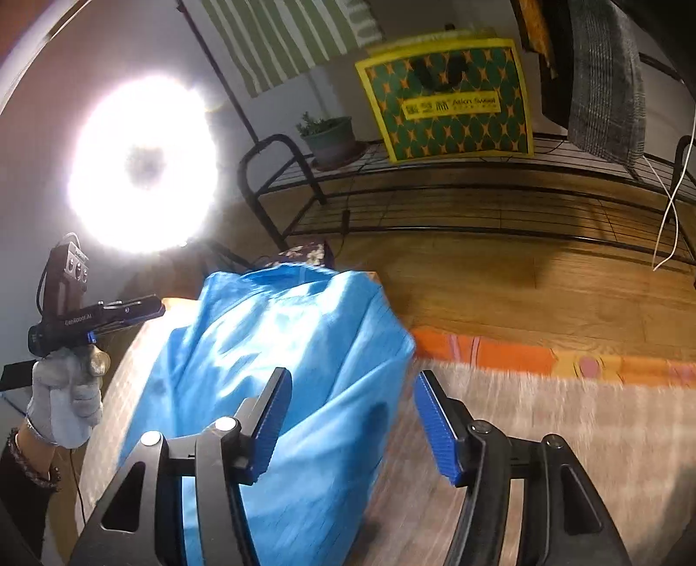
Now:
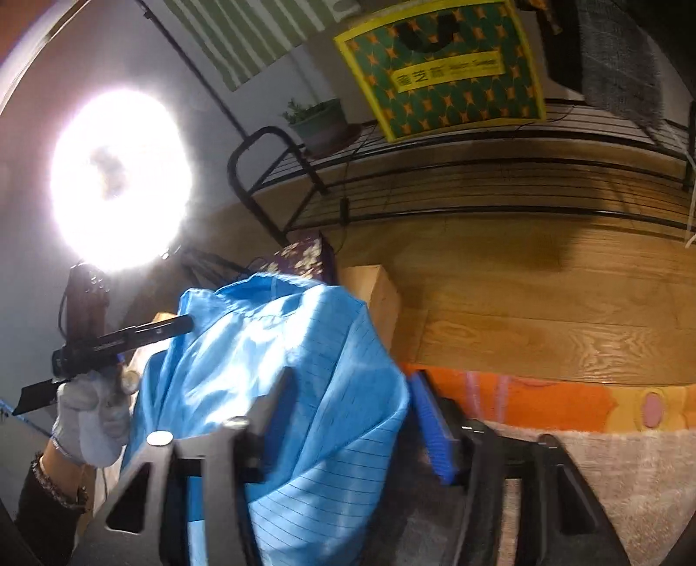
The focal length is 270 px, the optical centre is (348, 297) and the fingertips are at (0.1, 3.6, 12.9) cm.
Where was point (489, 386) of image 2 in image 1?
[466, 343]
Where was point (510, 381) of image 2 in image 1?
[481, 339]
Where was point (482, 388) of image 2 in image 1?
[460, 344]
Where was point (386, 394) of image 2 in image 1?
[396, 343]
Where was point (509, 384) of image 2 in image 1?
[480, 341]
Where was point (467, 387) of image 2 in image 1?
[450, 344]
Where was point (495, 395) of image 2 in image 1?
[470, 349]
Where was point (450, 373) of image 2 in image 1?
[437, 334]
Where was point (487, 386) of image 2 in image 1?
[465, 343]
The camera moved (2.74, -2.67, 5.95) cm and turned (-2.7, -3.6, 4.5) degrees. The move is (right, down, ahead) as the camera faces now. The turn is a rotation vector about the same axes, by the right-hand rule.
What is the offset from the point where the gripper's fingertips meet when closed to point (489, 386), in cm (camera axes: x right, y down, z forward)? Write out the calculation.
Same point in image 1: (466, 343)
Lens distortion: too large to triangulate
Estimated depth: about 11.6 cm
Right of the camera: about 7.0 cm
Down from the camera: about 4.4 cm
Offset = (right, down, depth) - fingertips = (7.0, 4.4, 11.6) - (0.1, 3.6, 12.9) = (6.9, 0.8, -1.3) cm
Would the fingertips close on that exact spot? no
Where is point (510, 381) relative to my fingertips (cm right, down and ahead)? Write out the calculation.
Same point in image 1: (481, 339)
Lens distortion: too large to triangulate
Estimated depth: about 11.4 cm
Right of the camera: about 8.2 cm
Down from the camera: about 4.3 cm
Offset = (right, down, depth) - fingertips = (8.2, 4.3, 11.4) - (0.1, 3.6, 12.9) = (8.1, 0.7, -1.5) cm
Would the fingertips close on that exact spot? no
